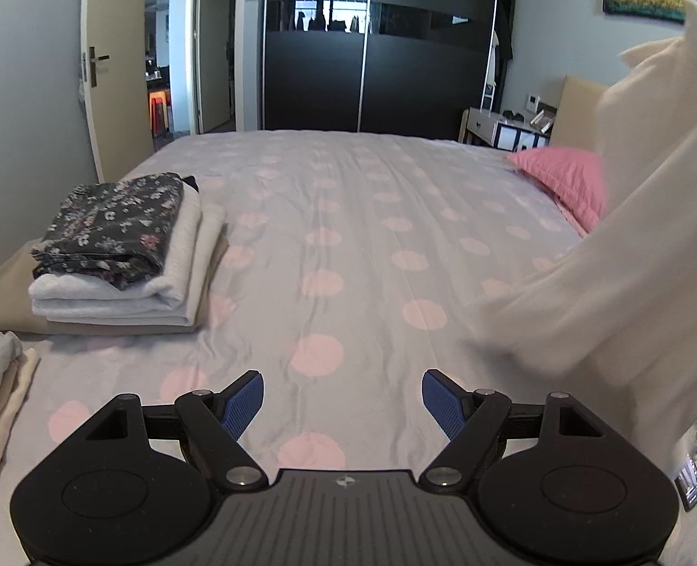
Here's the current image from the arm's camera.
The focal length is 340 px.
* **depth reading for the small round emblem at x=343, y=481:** 57 millimetres
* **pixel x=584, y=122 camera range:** 1227 millimetres
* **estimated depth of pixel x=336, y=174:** 975 millimetres
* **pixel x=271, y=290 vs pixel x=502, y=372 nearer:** Pixel x=502, y=372
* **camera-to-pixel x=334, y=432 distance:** 354 millimetres
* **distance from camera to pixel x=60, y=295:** 338 millimetres
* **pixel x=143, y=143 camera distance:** 2040 millimetres
